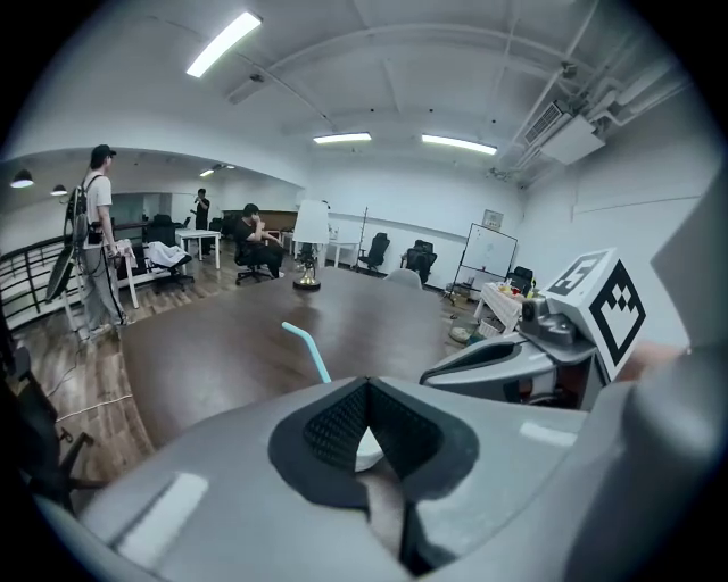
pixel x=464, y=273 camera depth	353.0 centimeters
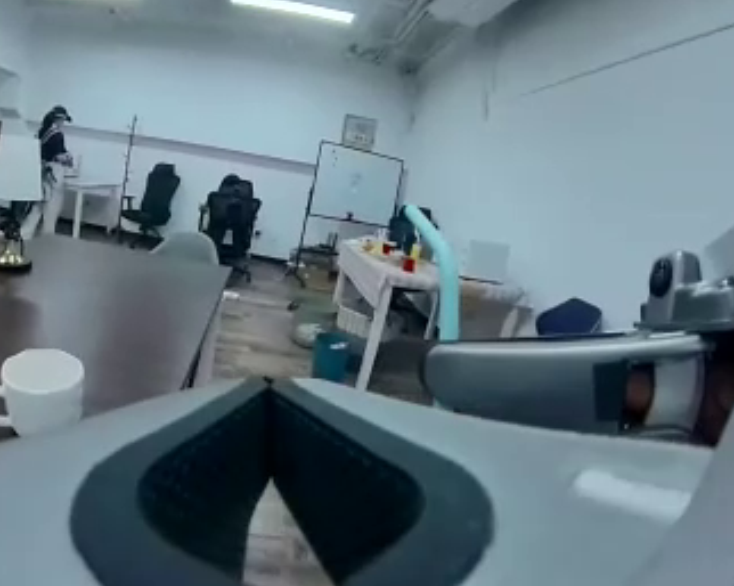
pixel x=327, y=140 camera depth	401.6 centimeters
